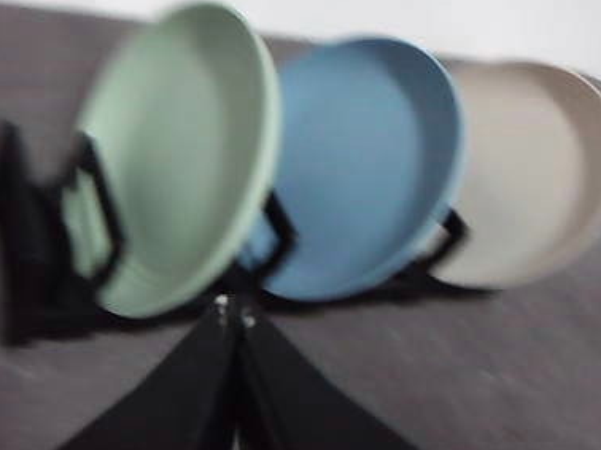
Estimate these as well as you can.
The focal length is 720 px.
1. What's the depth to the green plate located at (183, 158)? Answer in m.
0.448
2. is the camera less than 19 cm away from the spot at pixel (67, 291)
No
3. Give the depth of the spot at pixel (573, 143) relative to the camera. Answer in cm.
57.3
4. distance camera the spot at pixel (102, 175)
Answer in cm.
45.4
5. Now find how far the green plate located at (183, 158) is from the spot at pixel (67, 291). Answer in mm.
110
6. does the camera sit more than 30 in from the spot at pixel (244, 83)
No
